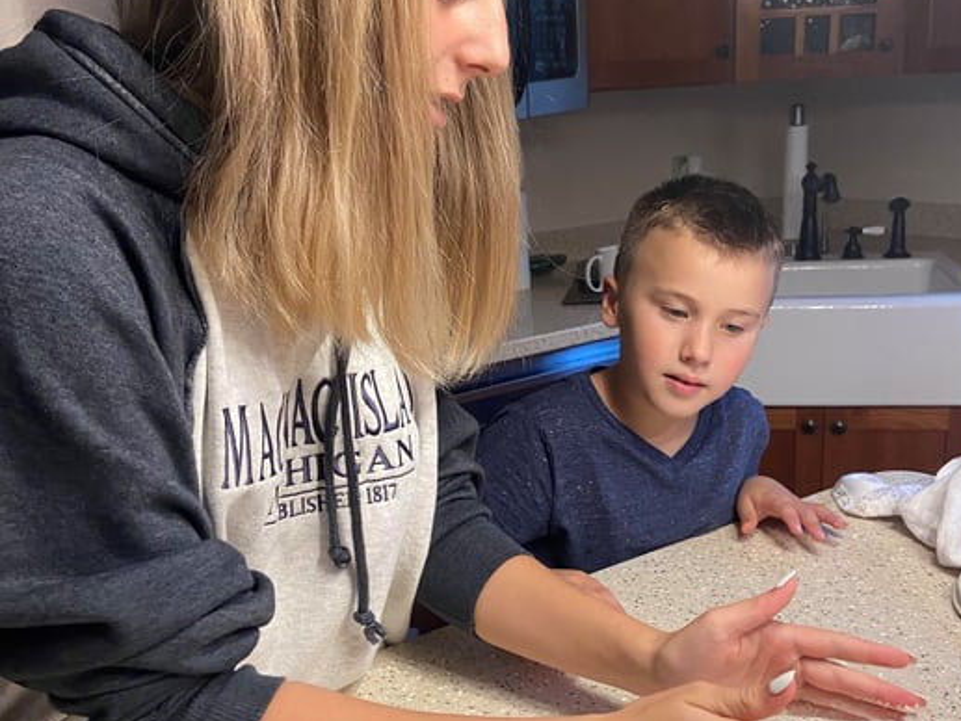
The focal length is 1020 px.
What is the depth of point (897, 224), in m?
2.553
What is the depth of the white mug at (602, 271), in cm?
227.9
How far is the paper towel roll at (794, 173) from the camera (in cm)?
264.1
